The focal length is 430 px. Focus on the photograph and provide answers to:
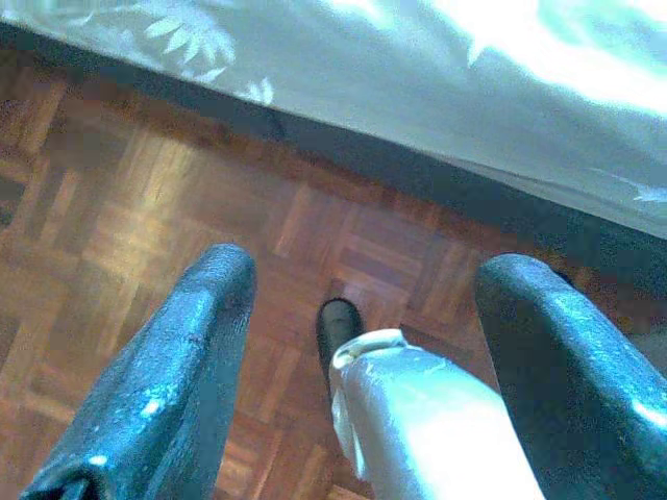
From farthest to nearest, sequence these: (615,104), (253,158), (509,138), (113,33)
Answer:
(253,158)
(113,33)
(509,138)
(615,104)

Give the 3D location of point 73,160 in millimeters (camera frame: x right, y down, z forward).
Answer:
(-425, -145, 671)

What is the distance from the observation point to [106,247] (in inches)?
26.12

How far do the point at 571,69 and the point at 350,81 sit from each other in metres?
0.141

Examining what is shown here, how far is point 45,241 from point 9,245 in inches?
2.52

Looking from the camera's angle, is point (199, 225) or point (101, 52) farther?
point (199, 225)

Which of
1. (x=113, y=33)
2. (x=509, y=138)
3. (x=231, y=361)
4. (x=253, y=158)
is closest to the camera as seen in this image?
(x=231, y=361)

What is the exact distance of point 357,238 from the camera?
0.661m

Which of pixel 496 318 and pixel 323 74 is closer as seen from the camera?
pixel 496 318

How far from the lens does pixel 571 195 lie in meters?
0.341

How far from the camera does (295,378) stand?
0.665 metres

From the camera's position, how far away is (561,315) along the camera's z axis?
7.0 cm

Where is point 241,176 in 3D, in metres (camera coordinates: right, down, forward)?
(-0.149, -0.116, 0.661)

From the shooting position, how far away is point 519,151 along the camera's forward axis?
0.967 ft

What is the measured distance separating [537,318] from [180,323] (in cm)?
6.1

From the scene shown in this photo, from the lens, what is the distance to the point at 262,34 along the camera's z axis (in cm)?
29.4

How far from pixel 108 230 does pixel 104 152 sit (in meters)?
0.127

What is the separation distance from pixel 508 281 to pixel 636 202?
30.1cm

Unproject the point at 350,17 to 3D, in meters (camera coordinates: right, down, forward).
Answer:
(0.009, -0.141, 0.251)

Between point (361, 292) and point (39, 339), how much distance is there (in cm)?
52.5

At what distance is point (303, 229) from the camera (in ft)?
2.175

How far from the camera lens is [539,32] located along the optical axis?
0.231 m

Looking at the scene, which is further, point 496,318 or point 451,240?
point 451,240
